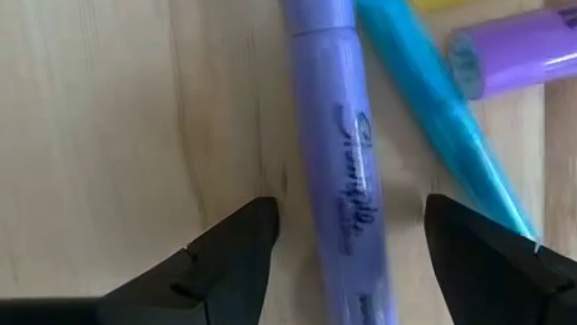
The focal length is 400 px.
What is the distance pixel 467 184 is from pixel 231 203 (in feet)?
0.20

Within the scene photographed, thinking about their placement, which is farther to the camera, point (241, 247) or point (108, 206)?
point (108, 206)

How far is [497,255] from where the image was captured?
0.229ft

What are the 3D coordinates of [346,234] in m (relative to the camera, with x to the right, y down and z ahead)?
(0.013, 0.016, 0.089)

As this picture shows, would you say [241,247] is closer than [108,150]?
Yes

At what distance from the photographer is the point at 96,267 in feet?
0.36

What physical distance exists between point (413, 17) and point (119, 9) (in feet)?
0.23

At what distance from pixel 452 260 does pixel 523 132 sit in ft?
0.14

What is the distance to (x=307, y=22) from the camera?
8.3 cm

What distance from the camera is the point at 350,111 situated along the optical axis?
0.08 metres

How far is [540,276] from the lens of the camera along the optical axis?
0.06 meters

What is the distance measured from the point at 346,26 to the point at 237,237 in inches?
1.90

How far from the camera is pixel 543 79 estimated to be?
85 mm

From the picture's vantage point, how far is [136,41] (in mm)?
96

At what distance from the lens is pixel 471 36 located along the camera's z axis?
0.289 ft

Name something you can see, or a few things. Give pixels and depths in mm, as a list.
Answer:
- lavender marker (331, 155): 87 mm
- teal marker (431, 105): 91 mm

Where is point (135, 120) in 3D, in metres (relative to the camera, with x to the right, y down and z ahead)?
(-0.037, -0.010, 0.100)
